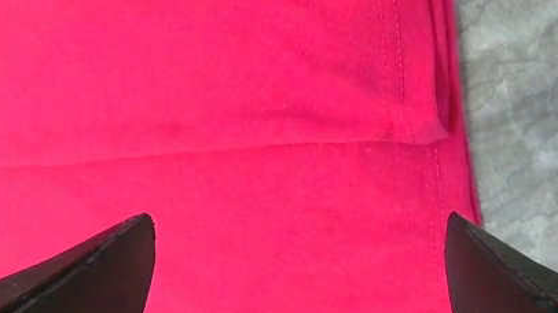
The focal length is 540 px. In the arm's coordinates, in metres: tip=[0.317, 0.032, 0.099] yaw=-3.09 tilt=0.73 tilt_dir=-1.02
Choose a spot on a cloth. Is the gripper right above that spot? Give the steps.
Cloth: pixel (227, 65)
Where the gripper would land: (387, 158)
Error right in the picture ≈ -0.074 m
Error up in the picture ≈ 0.037 m
Picture right, in the arm's axes = (cos(yaw), sin(yaw)) = (cos(-3.09), sin(-3.09)) = (-0.999, -0.052)
Picture up, in the arm's axes = (-sin(yaw), cos(yaw)) = (0.052, -0.999)
Move = error right * picture right + error up * picture up = -0.074 * (-0.999, -0.052) + 0.037 * (0.052, -0.999) = (0.076, -0.033) m
Goal = tip + move = (0.317, 0.032) + (0.076, -0.033) = (0.393, -0.001) m
Length of the move = sqrt(0.076^2 + (-0.033)^2) = 0.083 m
Lined up (within 0.02 m)? 0.083 >= 0.02, so no
